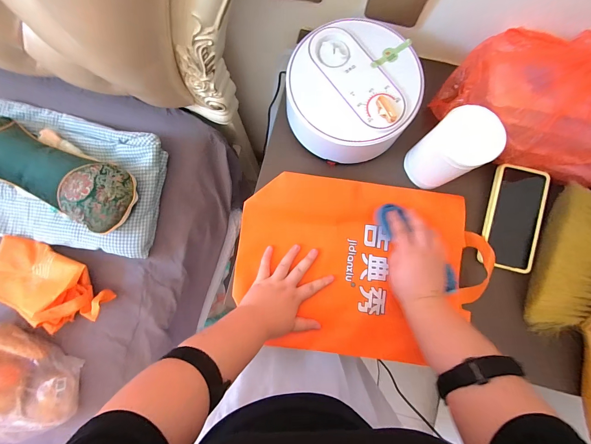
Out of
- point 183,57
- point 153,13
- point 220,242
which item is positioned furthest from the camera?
point 220,242

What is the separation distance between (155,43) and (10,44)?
323 millimetres

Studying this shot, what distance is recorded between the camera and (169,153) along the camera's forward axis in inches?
26.20

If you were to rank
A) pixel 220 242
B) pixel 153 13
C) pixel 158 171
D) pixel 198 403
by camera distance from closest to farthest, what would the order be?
1. pixel 198 403
2. pixel 153 13
3. pixel 158 171
4. pixel 220 242

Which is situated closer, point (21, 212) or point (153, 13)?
point (153, 13)

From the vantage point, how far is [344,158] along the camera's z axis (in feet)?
1.52

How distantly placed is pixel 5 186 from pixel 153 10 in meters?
0.58

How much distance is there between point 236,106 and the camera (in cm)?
68.9

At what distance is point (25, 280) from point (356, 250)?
75.1 cm

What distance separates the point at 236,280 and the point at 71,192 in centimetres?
40.0

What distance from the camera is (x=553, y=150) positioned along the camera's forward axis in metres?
0.39

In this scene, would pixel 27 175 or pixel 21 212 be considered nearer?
pixel 27 175

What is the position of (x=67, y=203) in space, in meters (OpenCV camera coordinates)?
(-0.460, -0.037, 0.560)

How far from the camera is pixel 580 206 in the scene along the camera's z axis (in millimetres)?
417

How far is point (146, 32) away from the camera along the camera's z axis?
438mm

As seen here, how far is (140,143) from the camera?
24.73 inches

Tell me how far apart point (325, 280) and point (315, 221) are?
3.87 inches

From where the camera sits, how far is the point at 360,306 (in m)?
0.45

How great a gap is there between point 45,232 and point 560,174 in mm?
1042

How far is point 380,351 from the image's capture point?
17.01 inches

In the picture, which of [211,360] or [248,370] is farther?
[248,370]

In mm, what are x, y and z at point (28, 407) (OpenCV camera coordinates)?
(-543, 378, 565)

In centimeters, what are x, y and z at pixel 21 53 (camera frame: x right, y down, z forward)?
(-55.3, -34.0, 56.0)
